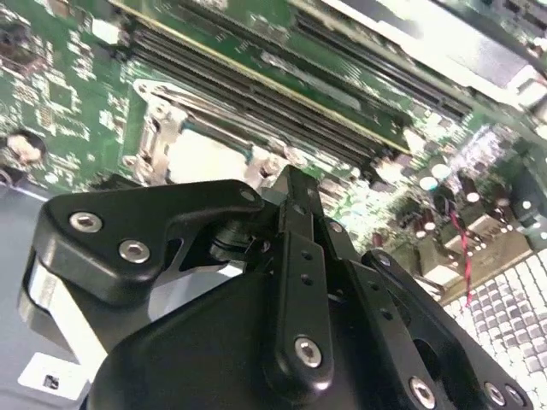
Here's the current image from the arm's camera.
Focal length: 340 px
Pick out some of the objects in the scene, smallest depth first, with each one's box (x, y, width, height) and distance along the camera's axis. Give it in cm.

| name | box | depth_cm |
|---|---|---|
| green motherboard | [0, 0, 543, 249] | 14.8 |
| red and black wire | [450, 210, 22, 98] | 17.7 |

